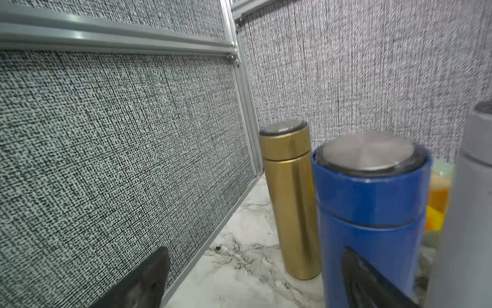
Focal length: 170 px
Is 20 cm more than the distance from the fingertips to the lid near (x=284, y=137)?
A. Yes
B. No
A
